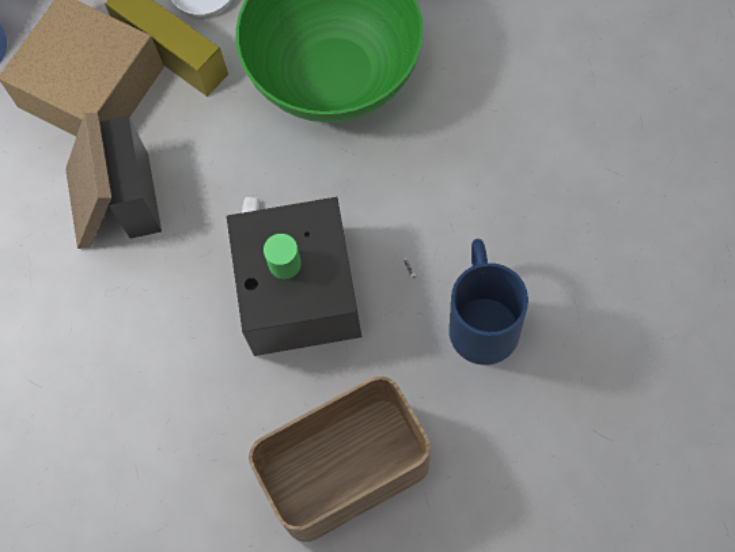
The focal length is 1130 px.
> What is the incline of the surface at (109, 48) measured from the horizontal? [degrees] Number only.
0
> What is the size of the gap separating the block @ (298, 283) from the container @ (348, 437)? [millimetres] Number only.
60
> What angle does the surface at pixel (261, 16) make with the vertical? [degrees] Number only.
24
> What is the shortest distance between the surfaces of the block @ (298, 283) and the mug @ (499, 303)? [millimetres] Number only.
80
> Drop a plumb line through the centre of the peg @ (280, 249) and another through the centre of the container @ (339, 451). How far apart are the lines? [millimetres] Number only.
175
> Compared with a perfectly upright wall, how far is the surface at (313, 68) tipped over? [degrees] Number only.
90
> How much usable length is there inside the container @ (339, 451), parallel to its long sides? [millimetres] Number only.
134
